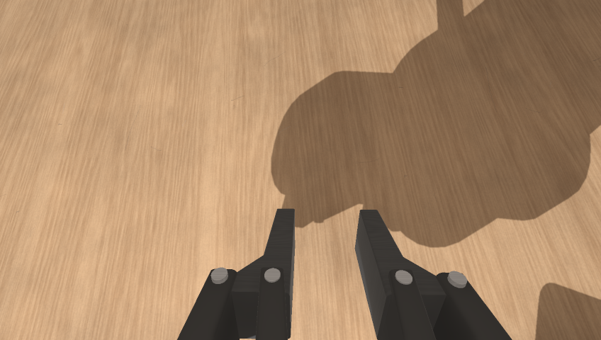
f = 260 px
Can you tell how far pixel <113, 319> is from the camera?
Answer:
I'd say 119 mm.
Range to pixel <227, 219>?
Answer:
I'd say 131 mm.
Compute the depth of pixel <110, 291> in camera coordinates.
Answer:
Maybe 123 mm.
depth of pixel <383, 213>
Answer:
It's roughly 126 mm from the lens.
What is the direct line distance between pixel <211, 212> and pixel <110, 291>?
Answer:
59 mm
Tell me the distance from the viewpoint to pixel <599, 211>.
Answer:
119 mm or so.
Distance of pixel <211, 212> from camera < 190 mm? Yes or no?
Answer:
yes
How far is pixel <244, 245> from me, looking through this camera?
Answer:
126 mm.
